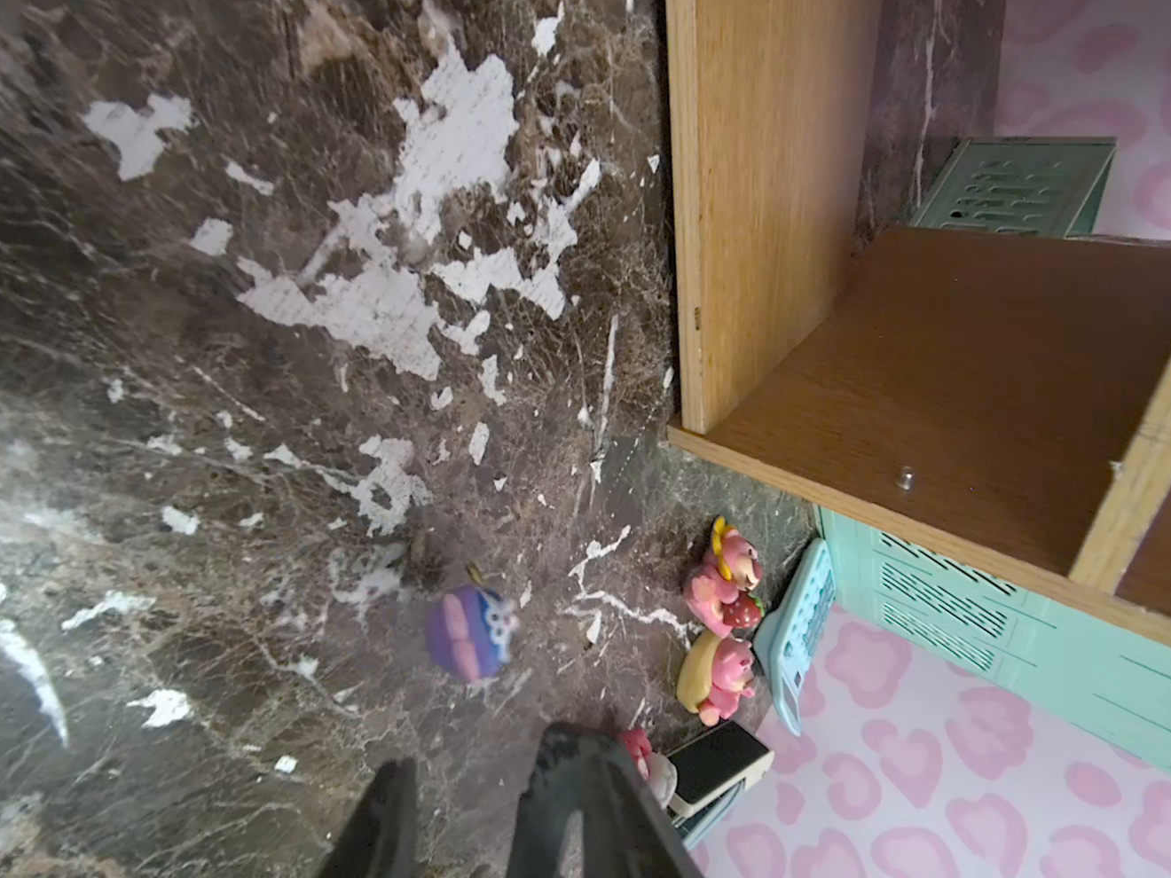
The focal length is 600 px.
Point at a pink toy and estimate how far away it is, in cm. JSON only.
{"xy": [716, 590], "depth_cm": 36.0}
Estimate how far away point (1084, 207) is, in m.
0.39
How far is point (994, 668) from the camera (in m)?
0.52
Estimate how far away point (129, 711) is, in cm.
17.0
